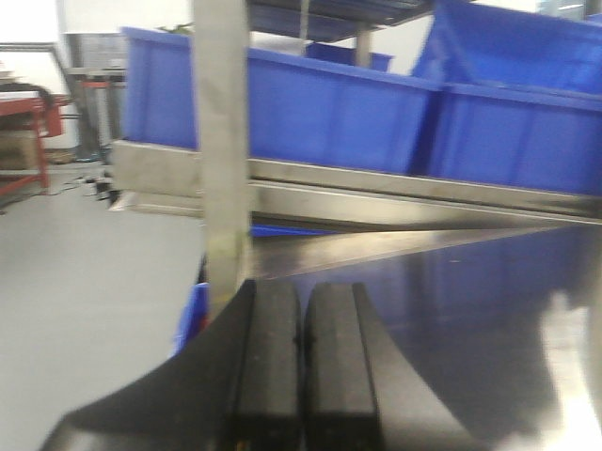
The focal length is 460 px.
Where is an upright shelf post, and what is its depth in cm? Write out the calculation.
Pixel: (221, 141)
Edge pixels: (201, 160), (248, 159)
Span in pixels = sqrt((248 - 201)^2 + (160 - 159)^2) = 47 px
Actual span ≈ 6.2 cm
Distance = focal length * actual span / span in pixels = 460 * 6.2 / 47 = 60.7 cm
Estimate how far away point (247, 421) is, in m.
0.071
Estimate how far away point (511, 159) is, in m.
0.742
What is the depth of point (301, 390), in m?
0.080
